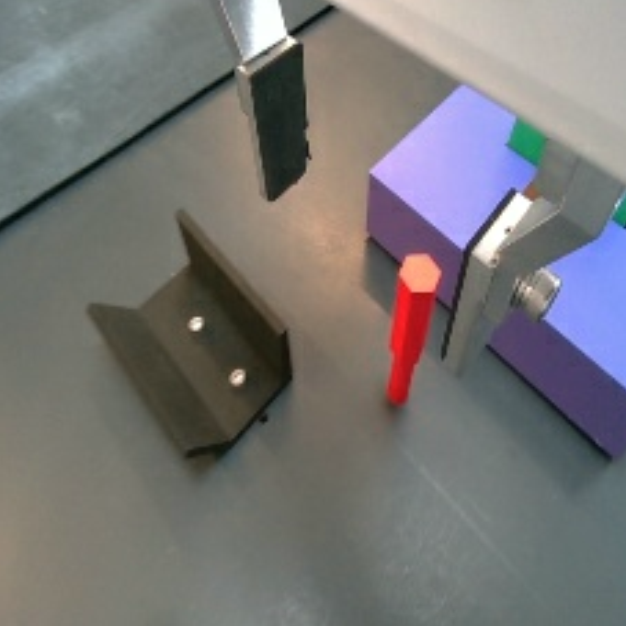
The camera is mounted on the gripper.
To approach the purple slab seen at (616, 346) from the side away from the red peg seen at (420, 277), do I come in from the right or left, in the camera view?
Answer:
Right.
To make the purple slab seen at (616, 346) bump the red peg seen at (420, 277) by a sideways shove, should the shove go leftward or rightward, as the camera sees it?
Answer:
Leftward.
